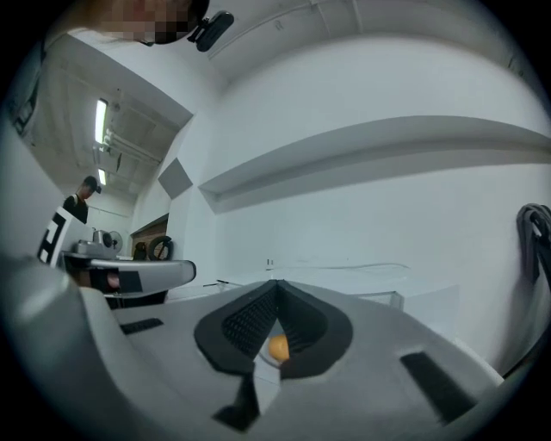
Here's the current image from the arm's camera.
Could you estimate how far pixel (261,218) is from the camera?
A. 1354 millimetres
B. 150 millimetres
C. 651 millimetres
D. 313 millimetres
C.
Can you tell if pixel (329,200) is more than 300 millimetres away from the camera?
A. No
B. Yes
B.
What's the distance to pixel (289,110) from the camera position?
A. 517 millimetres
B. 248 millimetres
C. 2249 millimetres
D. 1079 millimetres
A.
